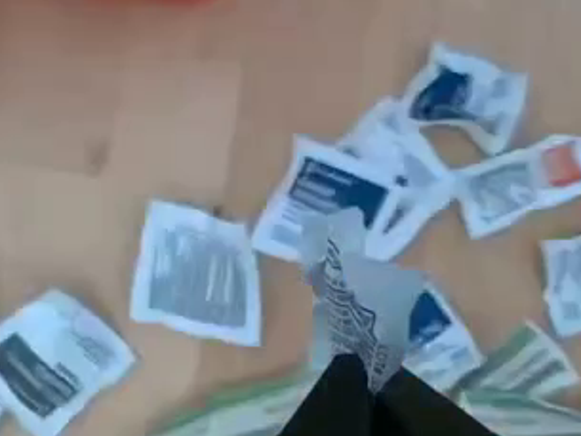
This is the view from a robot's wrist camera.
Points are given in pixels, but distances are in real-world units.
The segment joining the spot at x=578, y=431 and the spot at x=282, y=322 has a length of 13.5 cm.
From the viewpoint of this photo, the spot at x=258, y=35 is 24.9 cm away.
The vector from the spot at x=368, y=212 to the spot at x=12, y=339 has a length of 14.8 cm.
